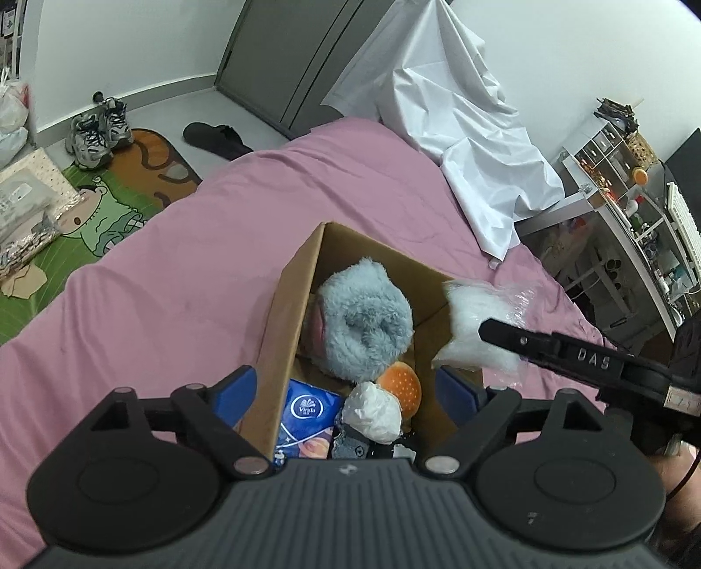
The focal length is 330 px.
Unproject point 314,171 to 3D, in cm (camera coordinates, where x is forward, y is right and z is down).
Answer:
(43.9, -4.7, -17.0)

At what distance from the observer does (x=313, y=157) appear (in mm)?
464

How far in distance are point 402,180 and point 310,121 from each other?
908 mm

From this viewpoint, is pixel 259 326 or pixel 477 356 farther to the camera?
pixel 259 326

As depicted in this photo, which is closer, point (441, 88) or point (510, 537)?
point (510, 537)

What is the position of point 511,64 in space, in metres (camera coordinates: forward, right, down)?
(0.792, 0.549, -0.763)

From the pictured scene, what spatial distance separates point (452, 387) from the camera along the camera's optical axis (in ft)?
0.40

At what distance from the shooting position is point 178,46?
0.92m

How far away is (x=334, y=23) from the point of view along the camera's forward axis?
0.94 m

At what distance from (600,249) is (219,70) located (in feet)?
5.94

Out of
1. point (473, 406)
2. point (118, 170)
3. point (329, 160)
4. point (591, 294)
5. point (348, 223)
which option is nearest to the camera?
point (473, 406)

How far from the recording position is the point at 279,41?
1.07 m

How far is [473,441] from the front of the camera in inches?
2.64

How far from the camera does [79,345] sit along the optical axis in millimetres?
190

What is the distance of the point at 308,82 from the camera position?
114.0 cm

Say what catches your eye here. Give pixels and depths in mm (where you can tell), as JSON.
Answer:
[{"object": "fluffy blue-grey plush", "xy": [364, 320], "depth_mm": 252}, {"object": "pink-sheeted bed", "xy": [167, 272], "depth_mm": 265}, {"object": "burger-shaped toy", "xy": [400, 385], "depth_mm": 282}, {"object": "open cardboard box", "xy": [289, 298]}, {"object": "blue tissue pack", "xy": [307, 416], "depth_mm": 239}]

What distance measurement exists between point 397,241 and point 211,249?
25.2 cm

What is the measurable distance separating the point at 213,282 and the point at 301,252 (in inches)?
3.52
